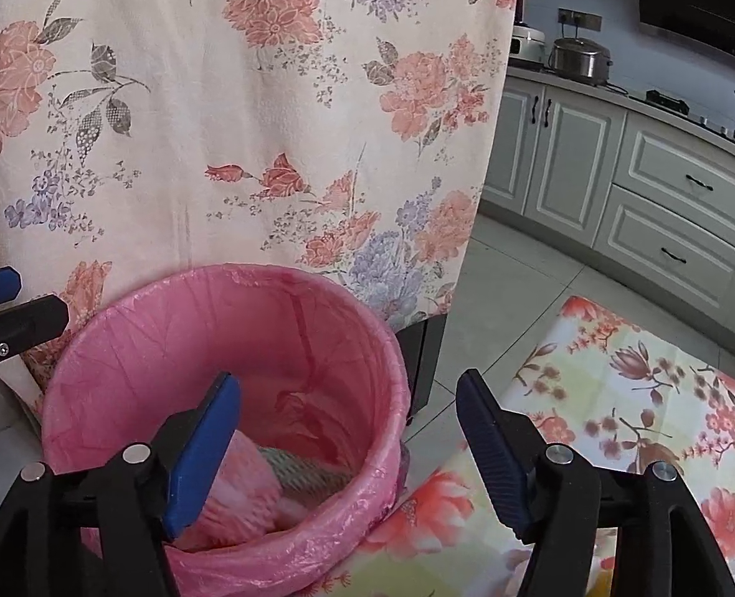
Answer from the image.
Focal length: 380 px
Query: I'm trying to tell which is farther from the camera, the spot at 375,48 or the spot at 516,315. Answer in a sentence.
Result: Comparing the spot at 516,315 and the spot at 375,48, the more distant object is the spot at 516,315.
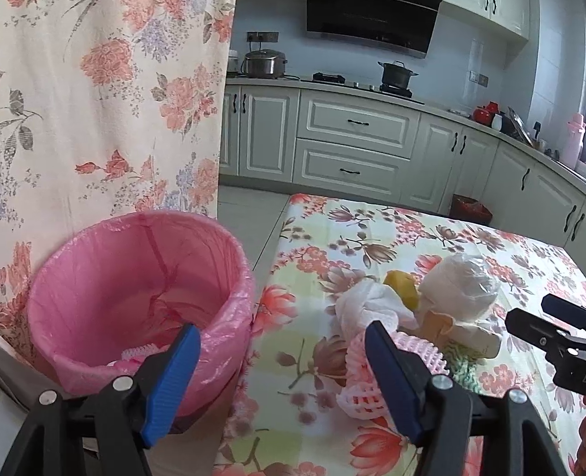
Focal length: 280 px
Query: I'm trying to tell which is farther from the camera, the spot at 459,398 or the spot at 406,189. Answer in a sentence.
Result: Comparing the spot at 406,189 and the spot at 459,398, the more distant object is the spot at 406,189.
